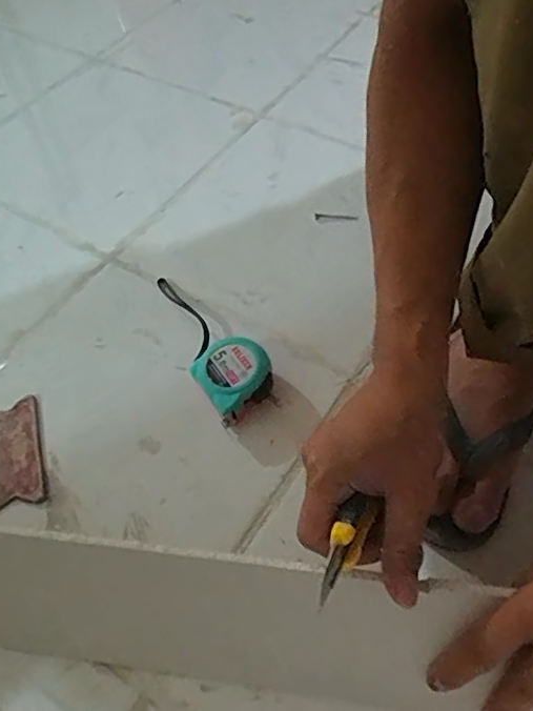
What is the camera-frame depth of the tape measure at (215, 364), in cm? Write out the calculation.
Edge pixels: (162, 277), (249, 404)
Actual size across the line of sight ≈ 14.6 cm
Size in the image = √((249 − 162)² + (404 − 277)²) = 154 px
Focal length ≈ 600 px
Depth = focal length × actual size ÷ size in the image = 600 × 14.6 ÷ 154 = 56.9 cm
